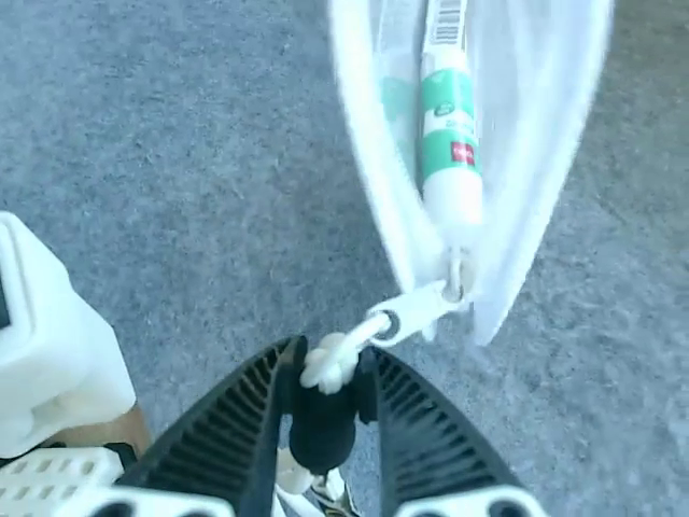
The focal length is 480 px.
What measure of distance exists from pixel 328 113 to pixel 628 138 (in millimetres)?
196

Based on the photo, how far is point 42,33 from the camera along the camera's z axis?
0.354 meters

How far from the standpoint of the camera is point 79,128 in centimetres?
30.7

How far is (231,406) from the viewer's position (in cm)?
9.8

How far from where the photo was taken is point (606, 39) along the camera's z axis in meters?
0.374

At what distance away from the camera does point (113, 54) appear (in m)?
0.345

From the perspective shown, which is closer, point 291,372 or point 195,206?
point 291,372

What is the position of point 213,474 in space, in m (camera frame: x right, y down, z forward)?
(-0.024, 0.036, 0.082)

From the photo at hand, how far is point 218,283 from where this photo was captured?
9.88 inches

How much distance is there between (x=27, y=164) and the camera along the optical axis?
0.290 meters

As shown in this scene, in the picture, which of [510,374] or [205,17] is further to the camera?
[205,17]

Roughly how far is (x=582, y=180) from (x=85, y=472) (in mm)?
298

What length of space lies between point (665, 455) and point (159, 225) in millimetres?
272

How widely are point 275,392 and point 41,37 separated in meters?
0.376

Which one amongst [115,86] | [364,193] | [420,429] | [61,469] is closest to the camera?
[420,429]

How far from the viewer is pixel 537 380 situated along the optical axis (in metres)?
0.229

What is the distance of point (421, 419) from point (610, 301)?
7.83 inches

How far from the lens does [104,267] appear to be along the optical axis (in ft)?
0.836

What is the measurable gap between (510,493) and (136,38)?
388 millimetres

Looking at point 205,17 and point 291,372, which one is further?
point 205,17

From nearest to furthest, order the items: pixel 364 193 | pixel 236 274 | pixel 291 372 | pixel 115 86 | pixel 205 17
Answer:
pixel 291 372, pixel 236 274, pixel 364 193, pixel 115 86, pixel 205 17

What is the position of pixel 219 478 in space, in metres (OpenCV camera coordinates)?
(-0.023, 0.037, 0.082)

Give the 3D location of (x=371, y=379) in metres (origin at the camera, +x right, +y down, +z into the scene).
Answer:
(0.003, 0.028, 0.112)
